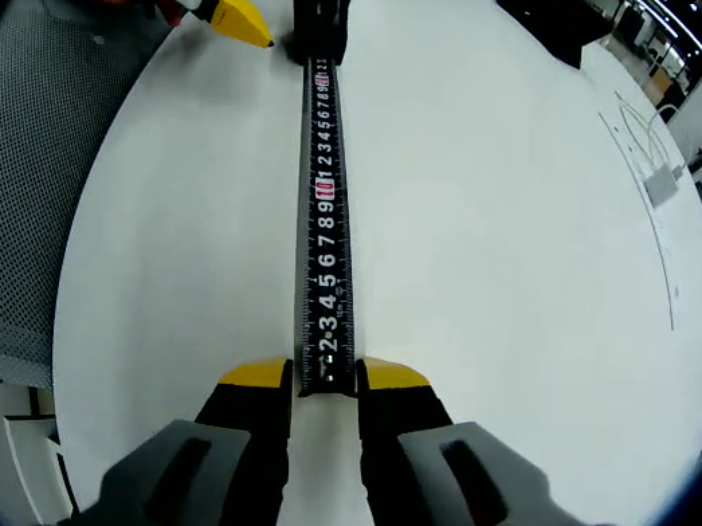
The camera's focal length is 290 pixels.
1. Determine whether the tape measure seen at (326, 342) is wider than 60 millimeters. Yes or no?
No
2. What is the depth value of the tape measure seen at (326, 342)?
4.7 inches
